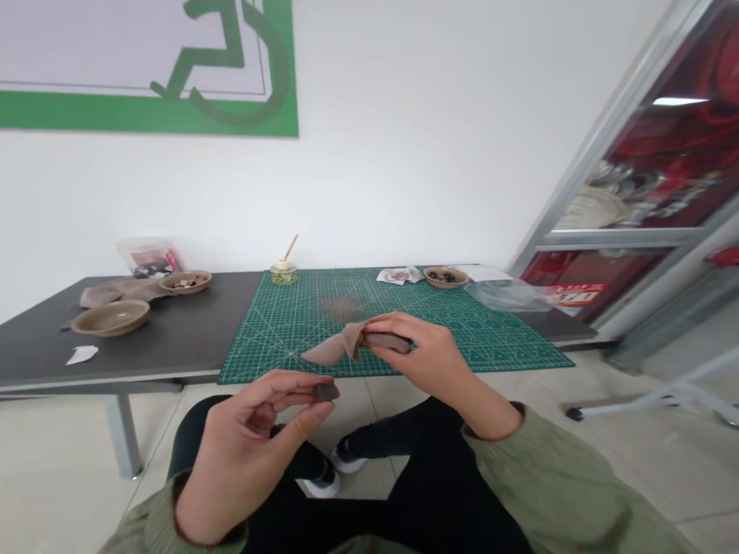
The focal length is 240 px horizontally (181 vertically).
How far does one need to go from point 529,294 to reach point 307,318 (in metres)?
0.540

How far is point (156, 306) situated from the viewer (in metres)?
0.465

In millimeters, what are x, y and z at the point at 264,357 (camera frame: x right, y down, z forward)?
(-180, 183, 386)

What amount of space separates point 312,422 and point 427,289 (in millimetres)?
519

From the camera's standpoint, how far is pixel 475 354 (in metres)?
0.459

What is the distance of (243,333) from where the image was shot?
0.433 m

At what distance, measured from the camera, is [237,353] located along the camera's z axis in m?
0.385

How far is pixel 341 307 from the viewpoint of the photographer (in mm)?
545

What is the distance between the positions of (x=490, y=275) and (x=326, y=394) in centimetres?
63.6

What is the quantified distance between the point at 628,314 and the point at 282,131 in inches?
69.35

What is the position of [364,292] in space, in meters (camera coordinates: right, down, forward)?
(-0.015, 0.053, 0.620)

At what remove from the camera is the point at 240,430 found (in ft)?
0.562

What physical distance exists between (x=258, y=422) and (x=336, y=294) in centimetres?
41.1

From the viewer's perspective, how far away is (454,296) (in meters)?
0.640

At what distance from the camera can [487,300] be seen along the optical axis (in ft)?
2.009

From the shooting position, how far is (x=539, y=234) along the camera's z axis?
2.721 feet

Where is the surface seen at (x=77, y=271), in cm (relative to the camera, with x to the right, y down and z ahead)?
(-96.9, -2.6, 66.5)

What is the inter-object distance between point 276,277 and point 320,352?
39.4cm
